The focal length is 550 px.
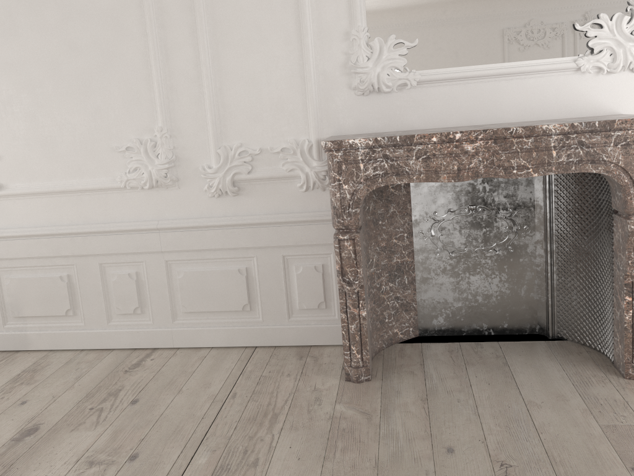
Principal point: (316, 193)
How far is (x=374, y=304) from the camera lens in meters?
3.08

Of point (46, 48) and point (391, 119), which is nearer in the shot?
point (391, 119)

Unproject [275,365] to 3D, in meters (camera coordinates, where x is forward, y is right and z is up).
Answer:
(3.06, -0.23, -0.96)

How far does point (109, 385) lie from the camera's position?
2988mm

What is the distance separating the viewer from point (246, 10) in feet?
9.98

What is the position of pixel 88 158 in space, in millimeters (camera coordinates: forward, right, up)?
(3313, -1381, 217)

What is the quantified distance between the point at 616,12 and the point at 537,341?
181 centimetres

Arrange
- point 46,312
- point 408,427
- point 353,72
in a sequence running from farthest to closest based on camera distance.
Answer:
1. point 46,312
2. point 353,72
3. point 408,427

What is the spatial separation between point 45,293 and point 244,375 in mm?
1465

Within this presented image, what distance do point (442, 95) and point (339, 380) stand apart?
5.26ft

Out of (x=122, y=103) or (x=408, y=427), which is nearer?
(x=408, y=427)

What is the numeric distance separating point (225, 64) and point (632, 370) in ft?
8.58

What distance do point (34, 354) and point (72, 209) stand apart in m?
0.98

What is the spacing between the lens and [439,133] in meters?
2.53

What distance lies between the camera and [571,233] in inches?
117

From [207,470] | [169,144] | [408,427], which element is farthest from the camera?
[169,144]

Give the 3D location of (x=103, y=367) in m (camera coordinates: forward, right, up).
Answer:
(3.22, -1.26, -1.02)

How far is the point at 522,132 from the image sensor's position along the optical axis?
248 cm

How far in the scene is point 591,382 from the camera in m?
2.62

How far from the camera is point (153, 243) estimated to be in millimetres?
3314

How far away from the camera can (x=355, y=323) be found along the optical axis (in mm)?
2763

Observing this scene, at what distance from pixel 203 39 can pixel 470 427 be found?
2382mm

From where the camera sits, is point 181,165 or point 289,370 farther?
point 181,165
